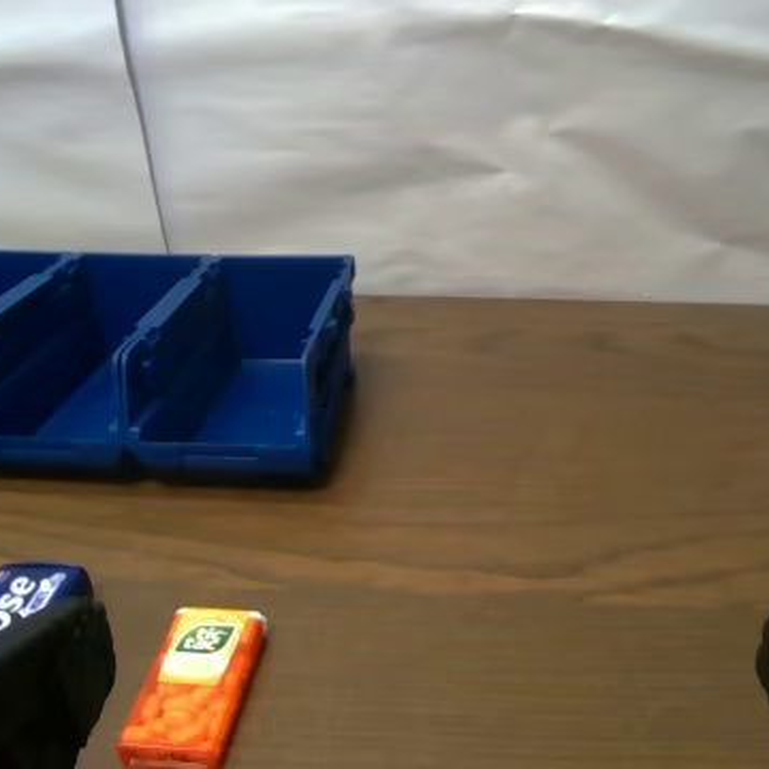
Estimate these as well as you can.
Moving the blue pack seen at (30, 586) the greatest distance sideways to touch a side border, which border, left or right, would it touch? Right.
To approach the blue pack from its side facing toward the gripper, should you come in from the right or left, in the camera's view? Right.
